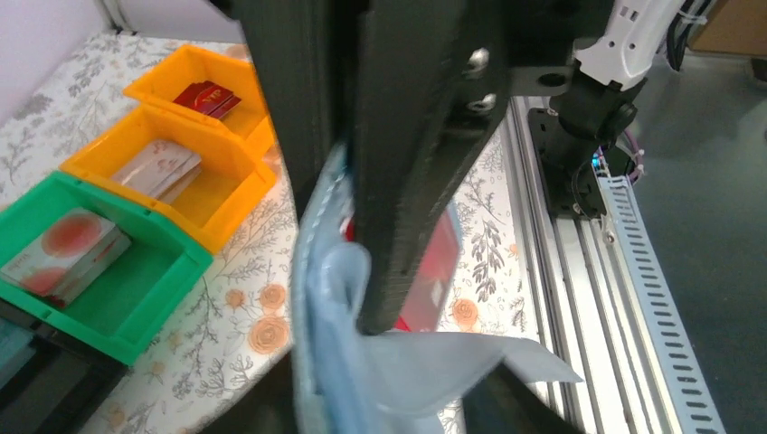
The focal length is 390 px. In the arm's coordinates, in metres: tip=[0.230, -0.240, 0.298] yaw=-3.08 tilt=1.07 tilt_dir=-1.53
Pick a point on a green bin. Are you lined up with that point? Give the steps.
Green bin: at (137, 312)
Going straight down, the gripper lands at: (392, 357)
Offset right in the picture ≈ -0.223 m
Offset up in the picture ≈ 0.109 m
Picture right, in the arm's axes = (cos(yaw), sin(yaw)) = (cos(-3.08), sin(-3.08)) = (-0.998, -0.062)
Picture up, in the arm's axes = (-sin(yaw), cos(yaw)) = (0.062, -0.998)
Move = offset right * picture right + offset up * picture up = -0.223 * (-0.998, -0.062) + 0.109 * (0.062, -0.998) = (0.229, -0.095) m
Target = tip + move = (0.230, -0.240) + (0.229, -0.095) = (0.459, -0.335) m
Distance to move = sqrt(0.229^2 + (-0.095)^2) = 0.248 m
Lined up (within 0.02 m)? 0.248 >= 0.02, so no
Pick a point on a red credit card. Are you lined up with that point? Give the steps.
Red credit card: at (437, 262)
Going straight down, the gripper lands at: (392, 357)
Offset right in the picture ≈ 0.018 m
Offset up in the picture ≈ 0.046 m
Picture right, in the arm's axes = (cos(yaw), sin(yaw)) = (cos(-3.08), sin(-3.08)) = (-0.998, -0.062)
Picture up, in the arm's axes = (-sin(yaw), cos(yaw)) = (0.062, -0.998)
Move = offset right * picture right + offset up * picture up = 0.018 * (-0.998, -0.062) + 0.046 * (0.062, -0.998) = (-0.015, -0.047) m
Target = tip + move = (0.230, -0.240) + (-0.015, -0.047) = (0.215, -0.287) m
Distance to move = sqrt((-0.015)^2 + (-0.047)^2) = 0.049 m
Lined up (within 0.02 m)? 0.049 >= 0.02, so no
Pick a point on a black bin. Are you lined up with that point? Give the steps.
Black bin: at (46, 384)
Going straight down, the gripper lands at: (392, 357)
Offset right in the picture ≈ -0.309 m
Offset up in the picture ≈ 0.058 m (as if seen from straight overhead; perspective puts the point's pixel below the landing spot)
Picture right, in the arm's axes = (cos(yaw), sin(yaw)) = (cos(-3.08), sin(-3.08)) = (-0.998, -0.062)
Picture up, in the arm's axes = (-sin(yaw), cos(yaw)) = (0.062, -0.998)
Move = offset right * picture right + offset up * picture up = -0.309 * (-0.998, -0.062) + 0.058 * (0.062, -0.998) = (0.312, -0.039) m
Target = tip + move = (0.230, -0.240) + (0.312, -0.039) = (0.542, -0.279) m
Distance to move = sqrt(0.312^2 + (-0.039)^2) = 0.314 m
Lined up (within 0.02 m)? 0.314 >= 0.02, so no
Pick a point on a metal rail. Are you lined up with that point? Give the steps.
Metal rail: at (561, 272)
Going straight down, the gripper lands at: (392, 357)
Offset right in the picture ≈ 0.202 m
Offset up in the picture ≈ 0.184 m
Picture right, in the arm's axes = (cos(yaw), sin(yaw)) = (cos(-3.08), sin(-3.08)) = (-0.998, -0.062)
Picture up, in the arm's axes = (-sin(yaw), cos(yaw)) = (0.062, -0.998)
Move = offset right * picture right + offset up * picture up = 0.202 * (-0.998, -0.062) + 0.184 * (0.062, -0.998) = (-0.190, -0.196) m
Target = tip + move = (0.230, -0.240) + (-0.190, -0.196) = (0.040, -0.436) m
Distance to move = sqrt((-0.190)^2 + (-0.196)^2) = 0.273 m
Lined up (within 0.02 m)? 0.273 >= 0.02, so no
